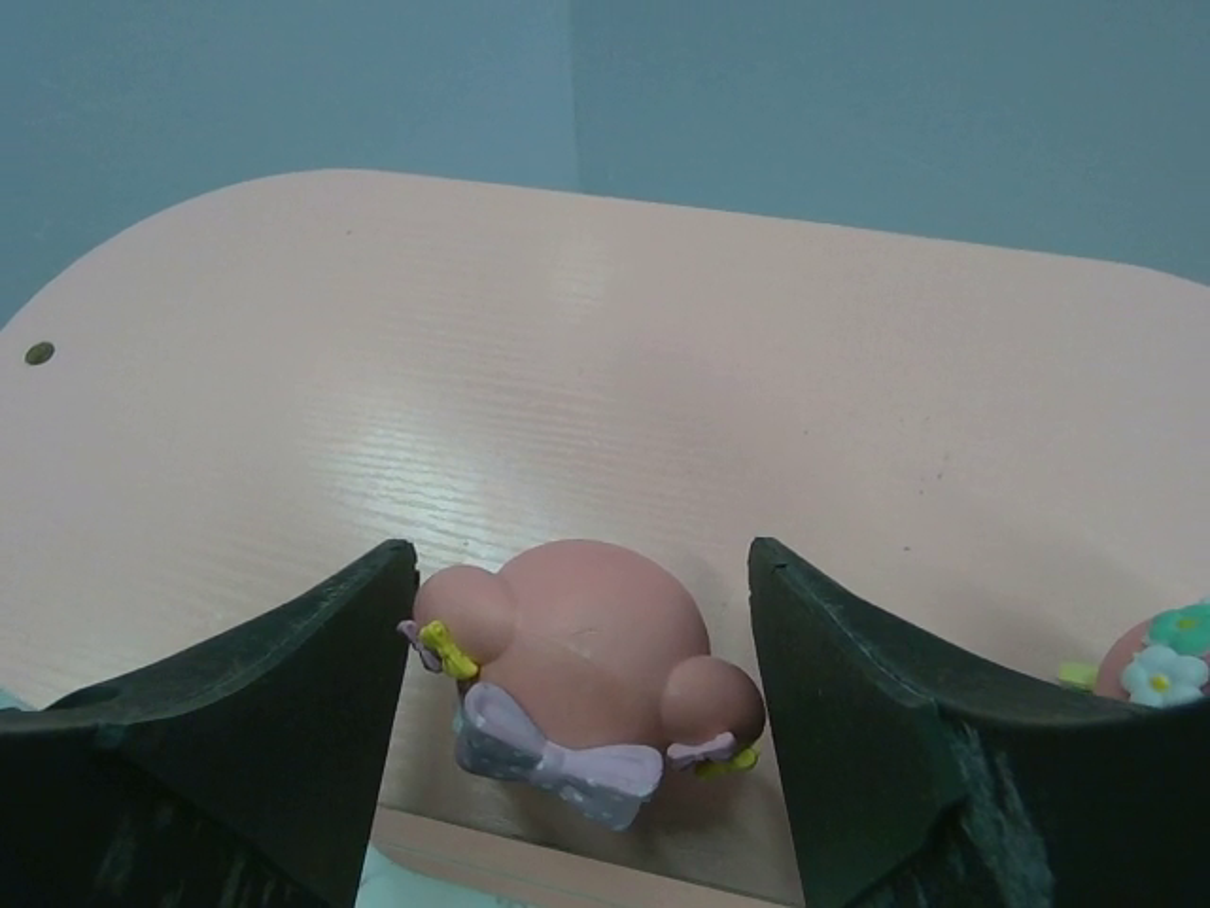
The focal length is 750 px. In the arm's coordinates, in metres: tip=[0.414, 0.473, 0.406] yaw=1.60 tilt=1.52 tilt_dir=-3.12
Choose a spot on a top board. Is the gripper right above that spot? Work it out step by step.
Top board: at (664, 379)
Where the gripper would land: (579, 556)
Gap right in the picture ≈ 0.021 m
Gap up in the picture ≈ 0.061 m
Picture right, in the arm's axes = (cos(yaw), sin(yaw)) = (cos(1.60), sin(1.60)) = (-0.029, 1.000)
Picture up, in the arm's axes = (-sin(yaw), cos(yaw)) = (-1.000, -0.029)
Move = gap right × picture right + gap up × picture up = 0.021 × (-0.029, 1.000) + 0.061 × (-1.000, -0.029) = (-0.062, 0.019) m
Goal = tip + move = (0.414, 0.473) + (-0.062, 0.019) = (0.352, 0.492) m
Length of the move = √((-0.062)² + 0.019²) = 0.065 m
Lined up (within 0.02 m)? 0.065 ≥ 0.02, so no
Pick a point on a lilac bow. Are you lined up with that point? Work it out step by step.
Lilac bow: at (602, 770)
Where the gripper would land: (579, 556)
Gap right in the picture ≈ 0.005 m
Gap up in the picture ≈ -0.046 m
Picture right, in the arm's axes = (cos(yaw), sin(yaw)) = (cos(1.60), sin(1.60)) = (-0.029, 1.000)
Picture up, in the arm's axes = (-sin(yaw), cos(yaw)) = (-1.000, -0.029)
Move = gap right × picture right + gap up × picture up = 0.005 × (-0.029, 1.000) + (-0.046) × (-1.000, -0.029) = (0.046, 0.006) m
Goal = tip + move = (0.414, 0.473) + (0.046, 0.006) = (0.460, 0.479) m
Length of the move = √(0.046² + 0.006²) = 0.046 m
Lined up (within 0.02 m)? 0.046 ≥ 0.02, so no
